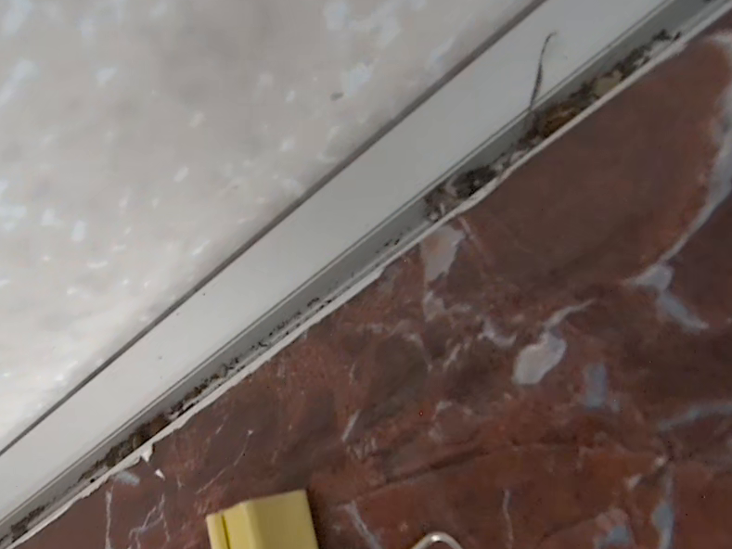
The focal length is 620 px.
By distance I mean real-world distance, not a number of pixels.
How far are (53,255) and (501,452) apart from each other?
0.386 feet

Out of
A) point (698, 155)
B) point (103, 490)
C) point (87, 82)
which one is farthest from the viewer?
point (103, 490)

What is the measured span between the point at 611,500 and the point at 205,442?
0.315 ft

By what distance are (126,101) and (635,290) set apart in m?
0.113

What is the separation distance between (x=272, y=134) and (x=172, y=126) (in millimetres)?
29

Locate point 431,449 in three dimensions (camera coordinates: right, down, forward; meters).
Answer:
(0.014, 0.037, 0.145)

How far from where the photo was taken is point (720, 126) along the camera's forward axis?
0.144 m

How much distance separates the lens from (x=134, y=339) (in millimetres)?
193

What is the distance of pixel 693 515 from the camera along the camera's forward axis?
0.129 metres

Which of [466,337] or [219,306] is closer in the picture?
[466,337]

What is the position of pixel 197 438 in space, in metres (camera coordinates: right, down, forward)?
(-0.047, 0.042, 0.163)

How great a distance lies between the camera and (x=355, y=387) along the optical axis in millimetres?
153

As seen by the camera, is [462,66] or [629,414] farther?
[462,66]

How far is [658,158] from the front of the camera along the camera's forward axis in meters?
0.146

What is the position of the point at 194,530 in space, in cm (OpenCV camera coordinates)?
(-4.6, 6.4, 15.8)

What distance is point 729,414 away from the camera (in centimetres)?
13.1

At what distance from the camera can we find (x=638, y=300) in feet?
0.461

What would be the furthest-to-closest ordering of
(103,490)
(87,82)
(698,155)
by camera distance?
1. (103,490)
2. (698,155)
3. (87,82)

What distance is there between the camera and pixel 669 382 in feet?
0.445

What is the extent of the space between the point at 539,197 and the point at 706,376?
0.154 feet

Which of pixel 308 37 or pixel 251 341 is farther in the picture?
pixel 251 341

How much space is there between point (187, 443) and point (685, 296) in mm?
120

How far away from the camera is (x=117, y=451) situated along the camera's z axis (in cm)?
17.6
